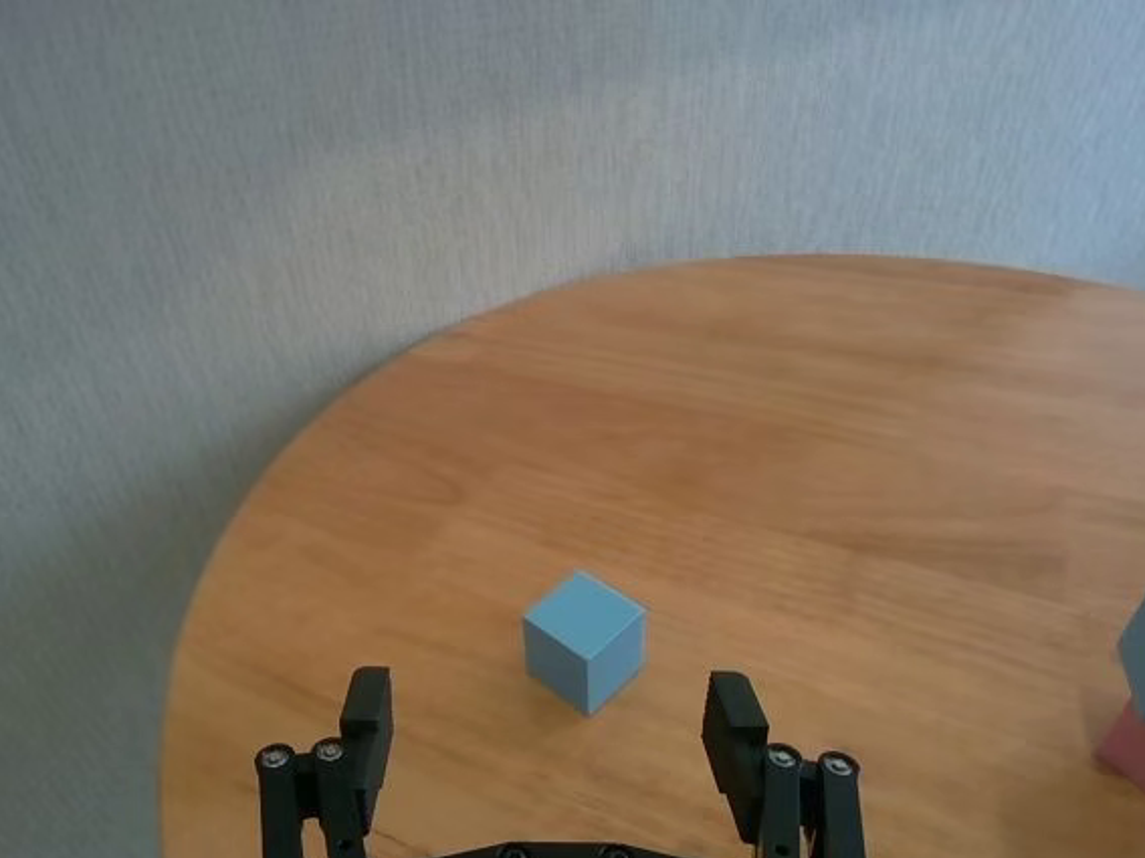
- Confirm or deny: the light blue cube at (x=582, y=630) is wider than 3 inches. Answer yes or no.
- No
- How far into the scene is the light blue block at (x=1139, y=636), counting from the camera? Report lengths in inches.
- Estimated at 8.9 inches.
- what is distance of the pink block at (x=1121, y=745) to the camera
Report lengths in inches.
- 9.4 inches.
